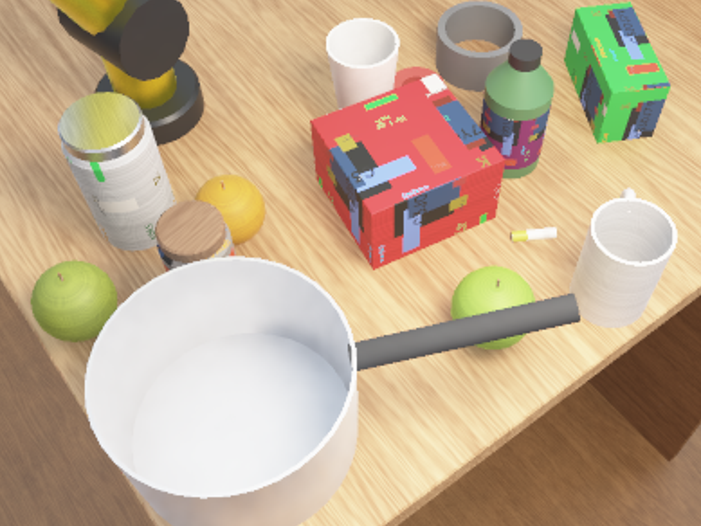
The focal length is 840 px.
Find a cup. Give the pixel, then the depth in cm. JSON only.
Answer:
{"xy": [361, 51], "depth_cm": 86.8}

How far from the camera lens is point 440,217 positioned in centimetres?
78.9

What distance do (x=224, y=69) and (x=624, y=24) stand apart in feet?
1.443

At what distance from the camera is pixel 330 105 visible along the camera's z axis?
935mm

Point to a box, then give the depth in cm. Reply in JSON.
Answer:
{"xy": [406, 170], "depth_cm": 76.2}

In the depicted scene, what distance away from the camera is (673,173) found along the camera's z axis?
0.861m

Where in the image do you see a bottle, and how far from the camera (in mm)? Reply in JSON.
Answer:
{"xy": [518, 107], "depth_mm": 784}

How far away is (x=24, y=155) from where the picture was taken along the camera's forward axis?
908 millimetres

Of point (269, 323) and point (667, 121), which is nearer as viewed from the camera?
point (269, 323)

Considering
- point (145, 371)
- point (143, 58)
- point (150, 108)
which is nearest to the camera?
point (145, 371)

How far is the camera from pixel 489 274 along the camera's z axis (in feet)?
2.355

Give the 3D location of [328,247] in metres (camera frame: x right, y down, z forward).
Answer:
(-0.021, -0.015, 0.823)

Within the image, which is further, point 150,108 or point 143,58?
point 150,108

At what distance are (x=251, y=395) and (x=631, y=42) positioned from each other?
1.727 feet

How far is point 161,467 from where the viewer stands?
2.281 feet

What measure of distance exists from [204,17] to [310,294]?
0.494 meters

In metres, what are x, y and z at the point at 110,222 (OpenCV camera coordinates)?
(-0.221, -0.037, 0.789)

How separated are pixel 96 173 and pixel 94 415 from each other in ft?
0.734

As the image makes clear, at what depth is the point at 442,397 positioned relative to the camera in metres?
0.726

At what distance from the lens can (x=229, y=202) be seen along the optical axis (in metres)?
0.782
